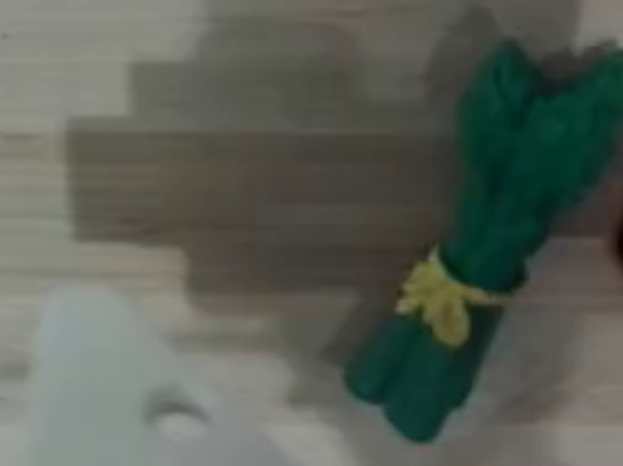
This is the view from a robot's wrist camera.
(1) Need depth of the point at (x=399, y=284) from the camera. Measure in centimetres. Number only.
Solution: 21.6
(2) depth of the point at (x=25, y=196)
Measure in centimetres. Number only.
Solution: 19.9
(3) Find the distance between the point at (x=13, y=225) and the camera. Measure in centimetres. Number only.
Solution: 20.2
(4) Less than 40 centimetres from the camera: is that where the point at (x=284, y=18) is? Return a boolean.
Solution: true
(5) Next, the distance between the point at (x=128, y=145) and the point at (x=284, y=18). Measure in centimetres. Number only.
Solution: 4.4
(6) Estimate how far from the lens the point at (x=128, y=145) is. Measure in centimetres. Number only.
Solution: 19.4
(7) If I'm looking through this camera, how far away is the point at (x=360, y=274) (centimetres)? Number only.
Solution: 21.4
